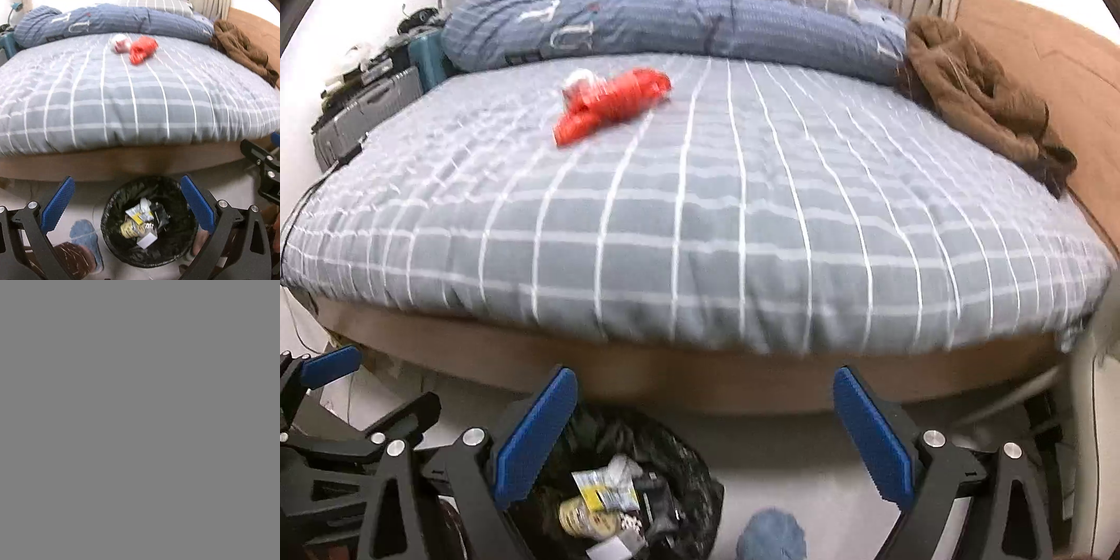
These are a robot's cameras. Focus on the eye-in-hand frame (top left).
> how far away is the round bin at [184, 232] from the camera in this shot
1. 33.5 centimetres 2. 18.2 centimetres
1
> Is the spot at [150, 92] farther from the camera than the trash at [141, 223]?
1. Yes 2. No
2
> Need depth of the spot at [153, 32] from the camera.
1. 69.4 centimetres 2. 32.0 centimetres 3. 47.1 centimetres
1
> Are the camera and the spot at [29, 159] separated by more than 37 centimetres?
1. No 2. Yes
1
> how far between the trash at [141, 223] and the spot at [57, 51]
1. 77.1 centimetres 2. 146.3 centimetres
1
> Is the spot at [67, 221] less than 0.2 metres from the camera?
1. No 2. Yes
1
